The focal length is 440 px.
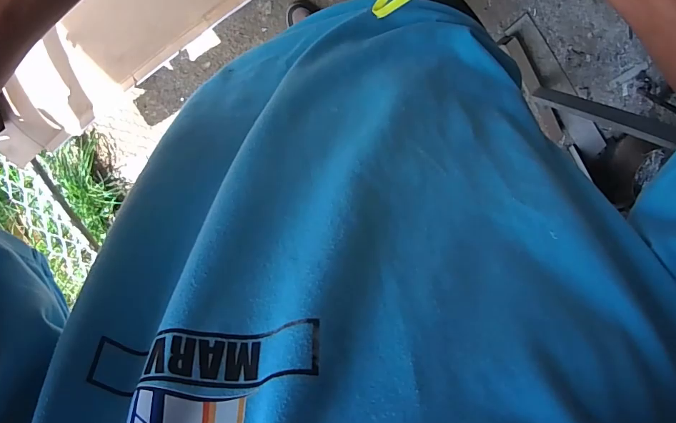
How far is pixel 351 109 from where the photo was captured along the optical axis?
0.307m

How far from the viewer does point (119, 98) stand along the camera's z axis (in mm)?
1336

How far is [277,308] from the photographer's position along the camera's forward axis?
0.193 m

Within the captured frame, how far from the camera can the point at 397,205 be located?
0.803 feet

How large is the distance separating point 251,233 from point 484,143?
17.6 centimetres

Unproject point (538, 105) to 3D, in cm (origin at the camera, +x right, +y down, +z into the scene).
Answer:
(63.3, -30.5, 124.7)

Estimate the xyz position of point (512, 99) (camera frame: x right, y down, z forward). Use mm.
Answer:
(157, -94, 361)

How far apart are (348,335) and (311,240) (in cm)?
5.7

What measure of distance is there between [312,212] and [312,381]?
10.0 centimetres

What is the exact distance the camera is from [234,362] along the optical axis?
175 mm

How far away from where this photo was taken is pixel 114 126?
4.532 ft

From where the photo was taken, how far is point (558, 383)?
151mm

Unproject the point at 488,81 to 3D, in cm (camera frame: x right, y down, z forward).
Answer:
(13.8, -11.3, 37.0)

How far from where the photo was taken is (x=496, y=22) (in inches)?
46.88

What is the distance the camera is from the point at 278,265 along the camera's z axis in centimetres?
21.4
